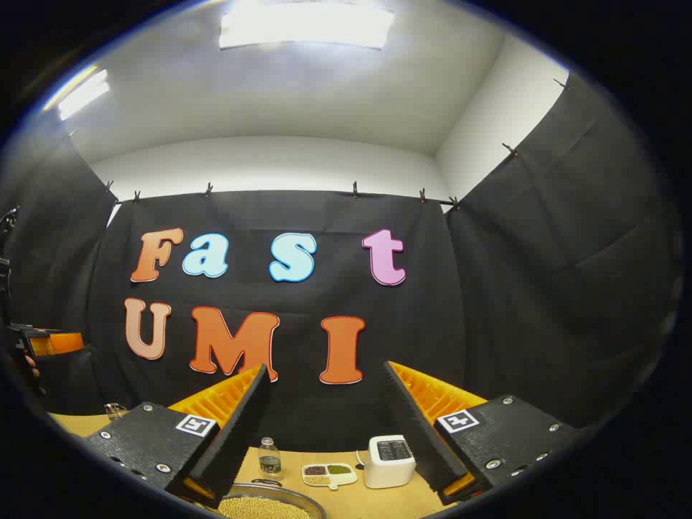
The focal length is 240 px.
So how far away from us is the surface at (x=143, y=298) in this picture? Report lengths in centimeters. It's about 65.7 centimeters away.
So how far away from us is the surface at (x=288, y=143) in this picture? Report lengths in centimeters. It's about 197.6 centimeters away.
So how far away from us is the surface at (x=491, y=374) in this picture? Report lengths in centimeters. It's about 63.7 centimeters away.
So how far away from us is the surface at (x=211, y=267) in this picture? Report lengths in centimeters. It's about 78.7 centimeters away.
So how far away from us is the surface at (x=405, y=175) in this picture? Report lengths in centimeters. It's about 207.4 centimeters away.
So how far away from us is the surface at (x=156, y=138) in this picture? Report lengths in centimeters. It's about 157.6 centimeters away.
